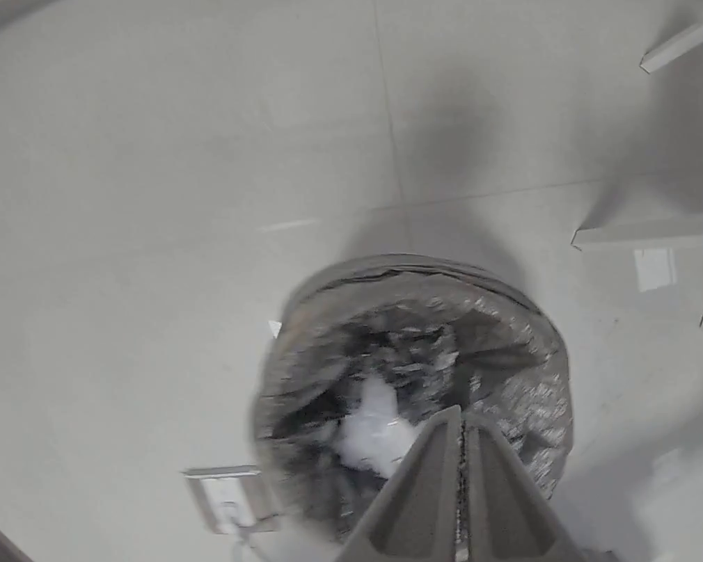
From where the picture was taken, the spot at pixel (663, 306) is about 0.456m away.
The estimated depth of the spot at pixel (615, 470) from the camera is 0.487m.
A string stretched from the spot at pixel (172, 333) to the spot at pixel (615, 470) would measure 0.735m.
